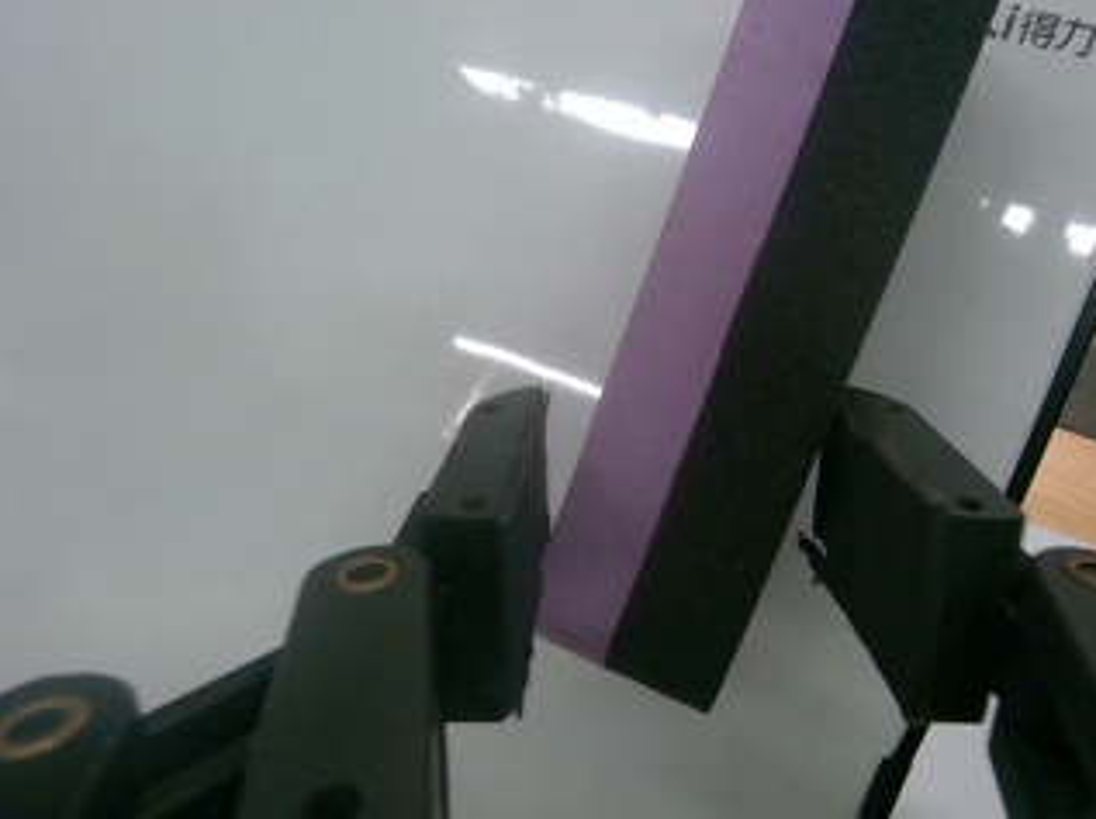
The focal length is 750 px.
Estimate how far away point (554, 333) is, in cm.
14.9
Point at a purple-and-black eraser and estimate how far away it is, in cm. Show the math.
Location: (769, 319)
Opposite edges: (648, 275), (855, 353)
Size in pixels = sqrt((855 - 648)^2 + (353 - 275)^2) = 221 px
True size ≈ 2.6 cm
Distance = focal length * true size / size in pixels = 750 * 2.6 / 221 = 8.8 cm
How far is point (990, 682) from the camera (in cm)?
7.6
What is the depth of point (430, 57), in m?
0.154
